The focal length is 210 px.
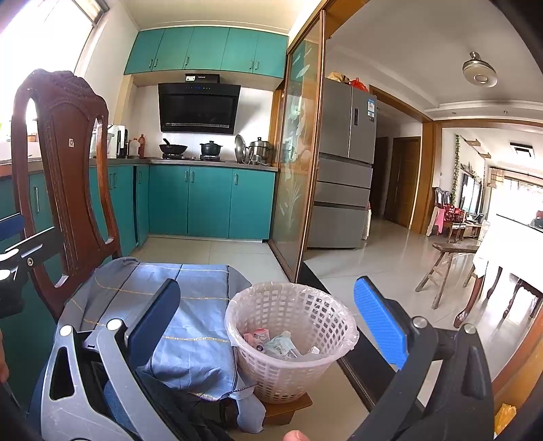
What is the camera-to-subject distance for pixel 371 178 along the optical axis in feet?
6.907

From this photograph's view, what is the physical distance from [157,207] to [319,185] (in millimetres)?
1626

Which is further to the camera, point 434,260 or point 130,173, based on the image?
point 434,260

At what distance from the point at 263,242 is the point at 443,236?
3819mm

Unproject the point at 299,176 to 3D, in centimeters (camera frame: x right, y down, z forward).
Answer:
(21.8, -31.8, 148.9)

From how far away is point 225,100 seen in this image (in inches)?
76.96

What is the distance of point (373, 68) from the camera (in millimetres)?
2169

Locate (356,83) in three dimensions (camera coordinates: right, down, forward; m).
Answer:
(1.001, -1.569, 1.877)

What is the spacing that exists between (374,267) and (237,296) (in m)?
1.806

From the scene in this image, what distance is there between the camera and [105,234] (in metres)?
1.023

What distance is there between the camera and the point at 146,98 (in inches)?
77.32

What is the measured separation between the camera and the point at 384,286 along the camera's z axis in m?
1.491

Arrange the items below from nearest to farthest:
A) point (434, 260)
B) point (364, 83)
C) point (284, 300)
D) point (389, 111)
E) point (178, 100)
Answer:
1. point (284, 300)
2. point (178, 100)
3. point (434, 260)
4. point (364, 83)
5. point (389, 111)

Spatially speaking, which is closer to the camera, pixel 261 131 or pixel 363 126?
pixel 363 126

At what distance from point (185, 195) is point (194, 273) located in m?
1.467

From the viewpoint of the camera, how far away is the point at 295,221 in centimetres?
152.1

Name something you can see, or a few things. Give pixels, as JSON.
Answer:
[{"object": "chair", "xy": [64, 176]}]

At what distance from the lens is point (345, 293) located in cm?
138.5
